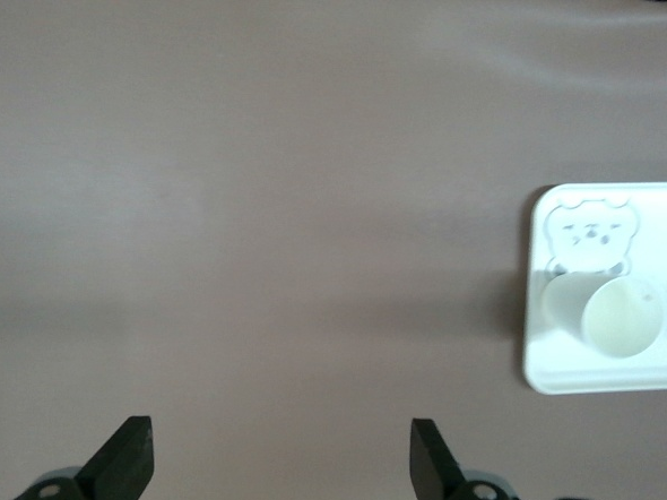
Do you know how far the fingertips are from the cup, in inches? Roughly is fine. Just the number. -> 15
